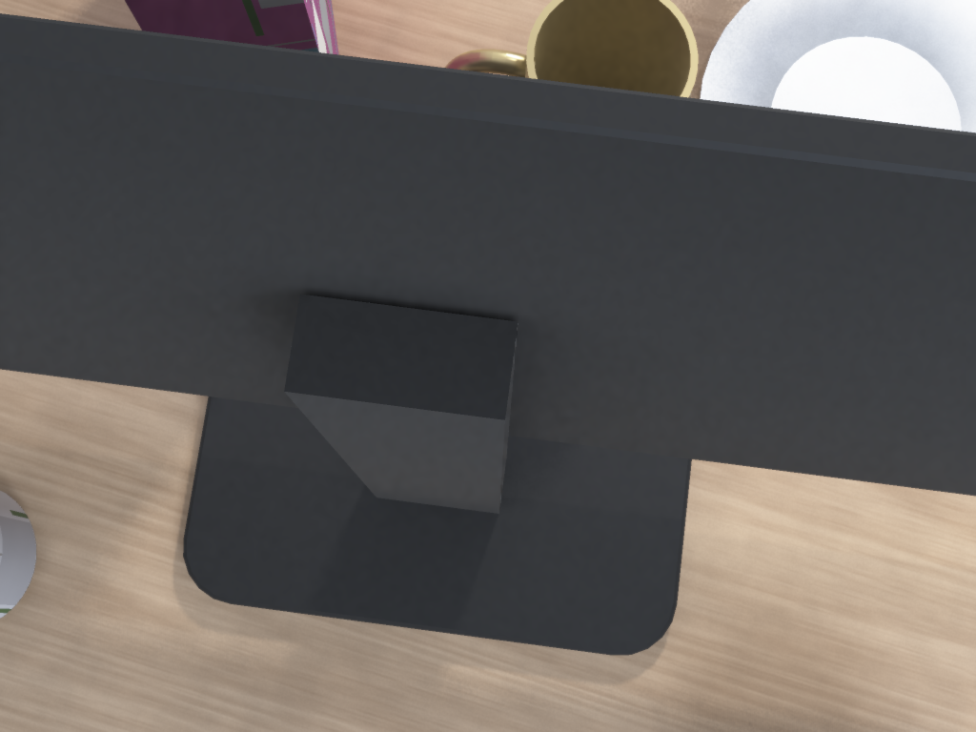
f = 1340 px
Operator: How far into the scene is the monitor located at [426, 289], counting from the camera, in inches? Roughly is fine.
Robot: Approx. 13 inches
Operator: Looking at this photo, what's the depth of the surface at [615, 499], in inches? Roughly is fine.
Robot: Approx. 23 inches
Operator: which one is more distant the surface at [934, 62] or the surface at [2, 96]
Robot: The surface at [934, 62]
Operator: Okay, the surface at [599, 75] versus the surface at [802, 271]: which one's closer to the camera?
Robot: The surface at [802, 271]
Operator: depth of the surface at [808, 3]
Answer in inches. Roughly is fine.
Robot: Approx. 25 inches
Operator: depth of the surface at [621, 617]
Answer in inches. Roughly is fine.
Robot: Approx. 23 inches
